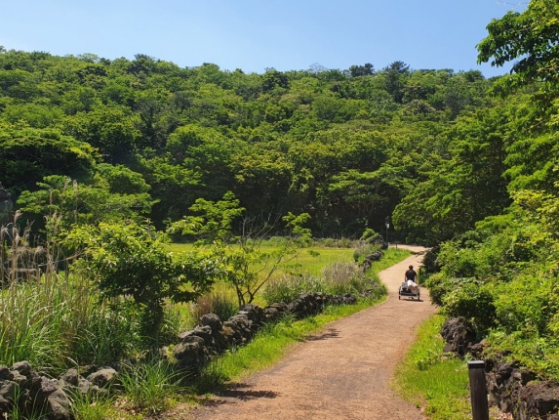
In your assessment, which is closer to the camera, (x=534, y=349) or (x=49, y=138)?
(x=534, y=349)

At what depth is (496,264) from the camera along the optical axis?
502 inches

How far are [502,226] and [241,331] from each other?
374 inches

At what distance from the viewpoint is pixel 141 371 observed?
7597mm

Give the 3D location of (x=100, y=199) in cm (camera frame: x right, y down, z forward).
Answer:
(-898, -55, 2829)

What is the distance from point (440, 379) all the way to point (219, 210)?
765 cm

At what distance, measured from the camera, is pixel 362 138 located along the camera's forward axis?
61.6 m

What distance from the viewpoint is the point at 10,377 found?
5.95 m

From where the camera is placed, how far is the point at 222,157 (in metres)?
57.9

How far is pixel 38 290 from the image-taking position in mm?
7730

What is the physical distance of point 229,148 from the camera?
59.9 metres

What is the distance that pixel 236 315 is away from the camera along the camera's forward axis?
12.1 metres

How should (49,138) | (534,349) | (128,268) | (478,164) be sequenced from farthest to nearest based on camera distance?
(49,138) > (478,164) > (128,268) > (534,349)

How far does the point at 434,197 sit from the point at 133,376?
21.8 m

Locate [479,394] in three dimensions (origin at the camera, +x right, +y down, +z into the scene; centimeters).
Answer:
(212, 194, 586)

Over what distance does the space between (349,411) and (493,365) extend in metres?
2.24

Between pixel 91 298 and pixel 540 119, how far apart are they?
29.5 ft

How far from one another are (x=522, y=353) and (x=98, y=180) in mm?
34663

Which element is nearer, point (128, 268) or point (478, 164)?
point (128, 268)

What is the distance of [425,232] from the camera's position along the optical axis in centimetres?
3577

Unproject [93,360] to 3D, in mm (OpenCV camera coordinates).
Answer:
(-2534, 2047, 7783)

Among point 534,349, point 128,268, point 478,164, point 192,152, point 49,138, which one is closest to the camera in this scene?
point 534,349

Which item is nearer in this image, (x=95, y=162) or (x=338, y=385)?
(x=338, y=385)
